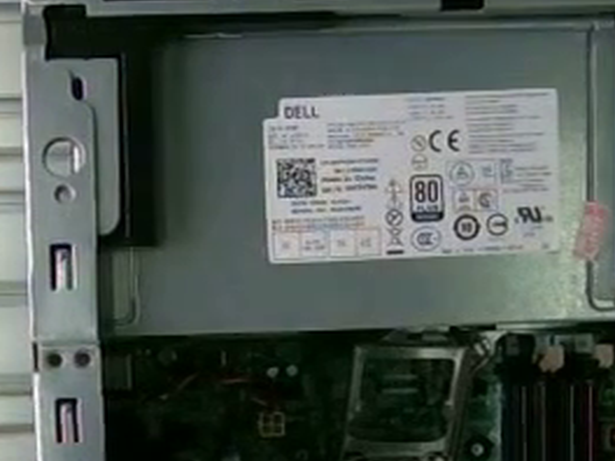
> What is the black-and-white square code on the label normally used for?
Being scanned to read stored information.
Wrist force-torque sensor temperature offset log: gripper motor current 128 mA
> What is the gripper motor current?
128 mA
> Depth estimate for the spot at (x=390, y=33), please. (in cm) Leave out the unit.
25.3
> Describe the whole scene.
A large grey metal box with a white printed label fills much of the view inside an open computer. Below it is a dark circuit board with a metal frame and a row of long slots at the right. A silver metal edge with holes and slots runs down the left side.
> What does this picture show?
It shows the inside of an open computer case, with a labelled grey metal unit above a dark circuit board.
